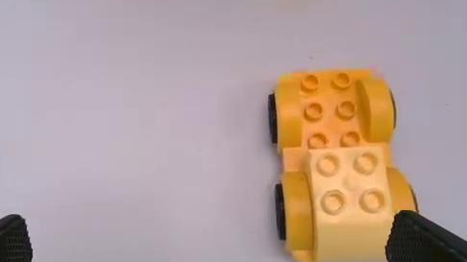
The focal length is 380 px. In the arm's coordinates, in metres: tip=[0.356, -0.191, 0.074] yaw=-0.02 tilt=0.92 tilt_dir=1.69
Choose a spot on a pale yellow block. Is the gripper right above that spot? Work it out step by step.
Pale yellow block: pixel (348, 177)
Where the gripper would land: (250, 257)
Gap right in the picture ≈ 0.046 m
Gap up in the picture ≈ 0.029 m
Picture right, in the arm's axes = (cos(yaw), sin(yaw)) = (cos(-0.02), sin(-0.02)) = (1.000, -0.020)
Picture up, in the arm's axes = (-sin(yaw), cos(yaw)) = (0.020, 1.000)
Move = gap right · picture right + gap up · picture up = 0.046 · (1.000, -0.020) + 0.029 · (0.020, 1.000) = (0.047, 0.028) m
Goal = tip + move = (0.356, -0.191) + (0.047, 0.028) = (0.403, -0.163) m
Distance to move = √(0.047² + 0.028²) = 0.055 m
Lined up (within 0.02 m)? 0.055 ≥ 0.02, so no
